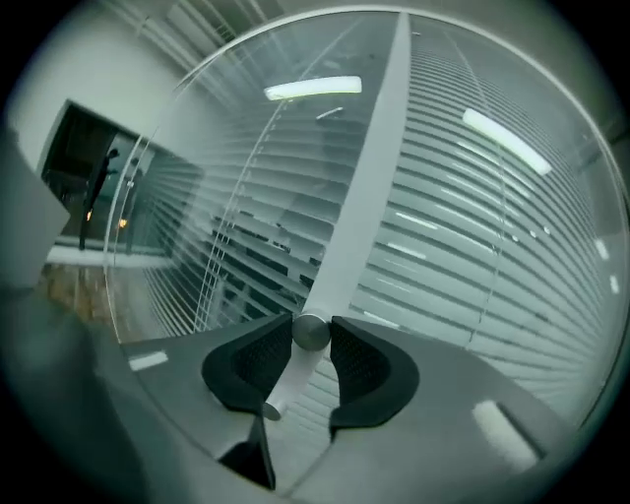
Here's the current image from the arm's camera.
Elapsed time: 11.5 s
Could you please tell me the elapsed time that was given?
The elapsed time given is 11.5 s.
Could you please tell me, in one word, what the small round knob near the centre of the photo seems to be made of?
Metal
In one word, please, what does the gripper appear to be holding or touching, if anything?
Knob
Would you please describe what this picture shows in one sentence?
A fisheye view shows two dark gripper fingers around a small round silver knob, in front of a large glass panel with window blinds and ceiling lights visible in it.
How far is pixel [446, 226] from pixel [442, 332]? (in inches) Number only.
4.0
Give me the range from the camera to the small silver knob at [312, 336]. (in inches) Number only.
4.3
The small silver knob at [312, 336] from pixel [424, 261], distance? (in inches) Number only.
4.7
